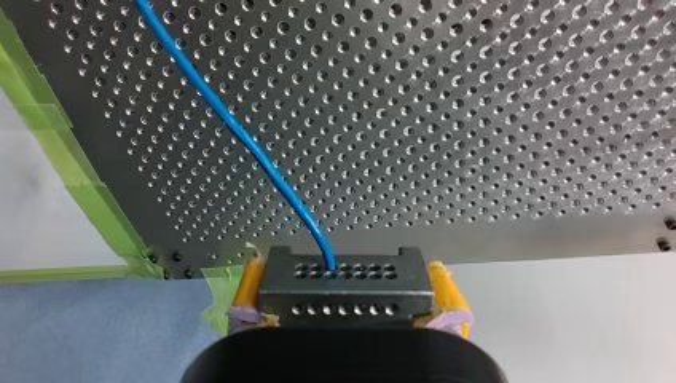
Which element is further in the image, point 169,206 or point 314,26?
point 169,206

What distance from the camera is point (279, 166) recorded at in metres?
0.44

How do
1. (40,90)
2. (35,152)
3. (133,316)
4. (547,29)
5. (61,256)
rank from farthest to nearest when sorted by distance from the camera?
(133,316)
(61,256)
(35,152)
(40,90)
(547,29)

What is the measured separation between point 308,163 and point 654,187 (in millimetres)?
302

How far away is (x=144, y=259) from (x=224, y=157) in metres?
0.20

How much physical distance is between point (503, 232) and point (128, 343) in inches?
22.57

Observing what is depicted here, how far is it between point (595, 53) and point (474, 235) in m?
0.20

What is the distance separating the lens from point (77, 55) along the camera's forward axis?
37.4cm

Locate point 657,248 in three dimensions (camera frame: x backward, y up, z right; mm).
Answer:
(-470, -42, 310)

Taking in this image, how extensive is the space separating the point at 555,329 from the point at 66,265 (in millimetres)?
707

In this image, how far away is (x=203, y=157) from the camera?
43.6 cm

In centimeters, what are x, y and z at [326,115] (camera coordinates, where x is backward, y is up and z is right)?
(-39.4, 7.3, -1.1)

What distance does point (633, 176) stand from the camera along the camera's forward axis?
0.41 meters

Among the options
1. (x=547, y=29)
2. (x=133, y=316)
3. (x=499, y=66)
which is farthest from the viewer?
(x=133, y=316)

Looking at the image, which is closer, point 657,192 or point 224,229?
point 657,192

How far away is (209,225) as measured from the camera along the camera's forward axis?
1.645ft

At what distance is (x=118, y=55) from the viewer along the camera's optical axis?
37.1 centimetres

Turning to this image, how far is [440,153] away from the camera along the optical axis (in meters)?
0.41

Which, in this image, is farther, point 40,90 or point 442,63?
point 40,90

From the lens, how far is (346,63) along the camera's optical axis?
35.9 centimetres

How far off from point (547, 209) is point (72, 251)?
0.52 meters

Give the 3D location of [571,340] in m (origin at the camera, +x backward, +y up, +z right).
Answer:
(-0.774, -0.218, 0.372)

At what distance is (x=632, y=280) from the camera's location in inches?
26.78
